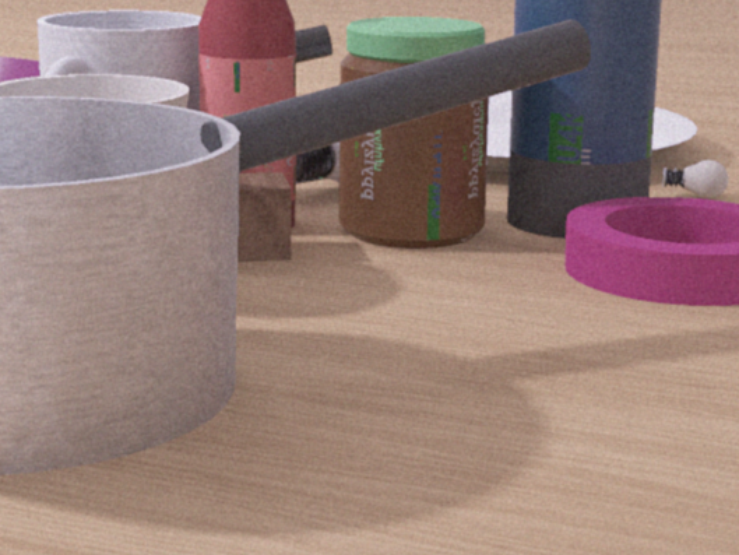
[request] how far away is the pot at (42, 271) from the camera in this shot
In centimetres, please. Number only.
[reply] 47.6
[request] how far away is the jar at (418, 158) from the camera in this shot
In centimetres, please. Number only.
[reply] 74.8
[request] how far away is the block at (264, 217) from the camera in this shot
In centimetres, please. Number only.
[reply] 73.5
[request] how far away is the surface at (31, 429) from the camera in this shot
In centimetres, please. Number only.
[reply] 49.0
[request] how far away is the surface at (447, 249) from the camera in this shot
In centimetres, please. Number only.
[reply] 76.7
